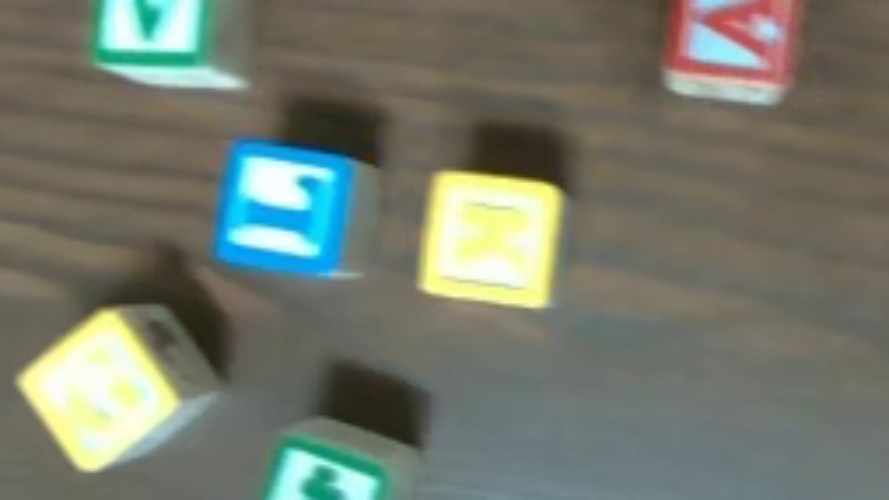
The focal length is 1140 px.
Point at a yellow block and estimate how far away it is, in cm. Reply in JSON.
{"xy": [495, 215], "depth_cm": 27.8}
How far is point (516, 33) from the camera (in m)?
0.312
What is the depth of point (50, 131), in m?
0.317
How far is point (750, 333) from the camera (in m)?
0.302
